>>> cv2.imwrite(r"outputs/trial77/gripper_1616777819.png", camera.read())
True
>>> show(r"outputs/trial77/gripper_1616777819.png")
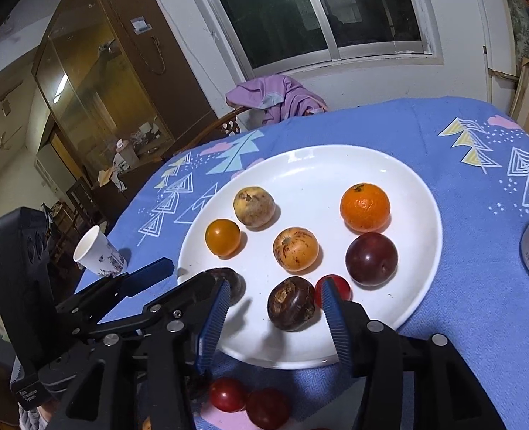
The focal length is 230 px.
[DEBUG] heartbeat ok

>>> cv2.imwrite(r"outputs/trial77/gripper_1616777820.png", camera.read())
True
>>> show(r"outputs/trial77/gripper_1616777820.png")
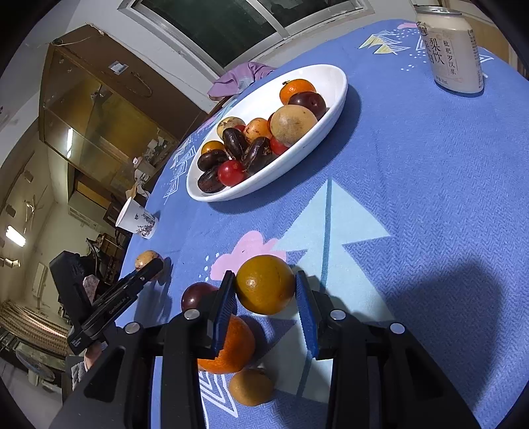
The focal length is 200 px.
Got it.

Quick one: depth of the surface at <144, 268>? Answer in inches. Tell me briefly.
Depth: 8.9 inches.
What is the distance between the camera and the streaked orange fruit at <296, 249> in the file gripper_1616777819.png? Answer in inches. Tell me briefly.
Roughly 7.0 inches from the viewpoint.
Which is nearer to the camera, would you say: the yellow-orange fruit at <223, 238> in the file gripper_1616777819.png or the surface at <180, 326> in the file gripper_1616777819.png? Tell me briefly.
The surface at <180, 326> in the file gripper_1616777819.png is nearer.
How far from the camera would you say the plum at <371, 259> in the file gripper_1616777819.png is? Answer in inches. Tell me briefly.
5.6 inches.
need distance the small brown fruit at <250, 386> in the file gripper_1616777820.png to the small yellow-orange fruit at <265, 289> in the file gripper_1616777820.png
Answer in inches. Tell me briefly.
Looks like 2.6 inches.
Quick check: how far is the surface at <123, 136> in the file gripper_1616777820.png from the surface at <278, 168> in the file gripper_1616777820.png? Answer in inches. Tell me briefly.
Looks like 64.5 inches.
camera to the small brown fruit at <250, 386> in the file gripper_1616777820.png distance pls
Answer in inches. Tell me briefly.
Looks like 3.7 inches.
